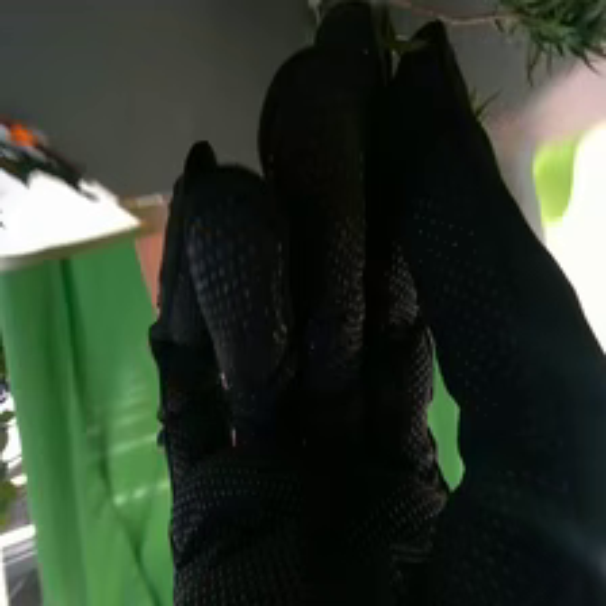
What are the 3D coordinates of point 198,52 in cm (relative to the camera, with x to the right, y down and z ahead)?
(-5.2, -6.8, 14.8)

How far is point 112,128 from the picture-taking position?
0.19 m

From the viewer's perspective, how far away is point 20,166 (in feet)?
0.64

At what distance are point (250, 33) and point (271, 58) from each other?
2.0 cm

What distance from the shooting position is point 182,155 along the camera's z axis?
0.793 ft

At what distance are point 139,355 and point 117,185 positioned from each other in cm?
89.6

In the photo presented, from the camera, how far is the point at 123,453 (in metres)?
1.04

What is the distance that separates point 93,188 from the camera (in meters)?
0.25

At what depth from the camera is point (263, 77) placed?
176 millimetres

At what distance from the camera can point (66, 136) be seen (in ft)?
0.60

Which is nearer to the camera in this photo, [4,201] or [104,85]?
[104,85]

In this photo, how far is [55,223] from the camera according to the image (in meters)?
0.28

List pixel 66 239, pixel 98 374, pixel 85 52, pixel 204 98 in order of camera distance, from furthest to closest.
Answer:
pixel 98 374 > pixel 66 239 > pixel 204 98 > pixel 85 52

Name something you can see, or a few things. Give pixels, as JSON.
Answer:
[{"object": "needle-leaved sprig", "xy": [561, 28]}]

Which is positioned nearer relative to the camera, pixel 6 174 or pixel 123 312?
pixel 6 174

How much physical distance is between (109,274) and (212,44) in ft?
3.33

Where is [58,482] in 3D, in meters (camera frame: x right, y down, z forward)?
(-0.767, 0.317, 0.937)

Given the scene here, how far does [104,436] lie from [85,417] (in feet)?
0.22
